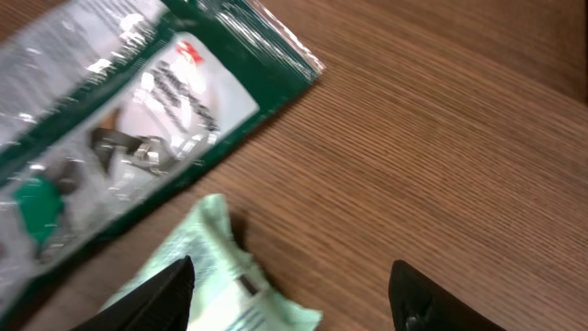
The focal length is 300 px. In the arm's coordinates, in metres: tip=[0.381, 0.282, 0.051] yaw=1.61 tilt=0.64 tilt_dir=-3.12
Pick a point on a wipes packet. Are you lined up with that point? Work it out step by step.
Wipes packet: at (145, 81)
Spot straight below the gripper: (290, 256)
Gap right in the image ~ -0.081 m
Gap up in the image ~ 0.094 m
Image right, in the arm's axes = (cos(yaw), sin(yaw)) = (cos(1.61), sin(1.61)) = (-0.039, 0.999)
Image up, in the arm's axes = (-sin(yaw), cos(yaw)) = (-0.999, -0.039)
Move = gap right * image right + gap up * image up = -0.081 * (-0.039, 0.999) + 0.094 * (-0.999, -0.039) = (-0.091, -0.085) m
Goal = tip + move = (0.381, 0.282) + (-0.091, -0.085) = (0.290, 0.197) m
Distance to move = sqrt((-0.091)**2 + (-0.085)**2) = 0.125 m
Lined up (within 0.02 m)? 0.125 >= 0.02, so no
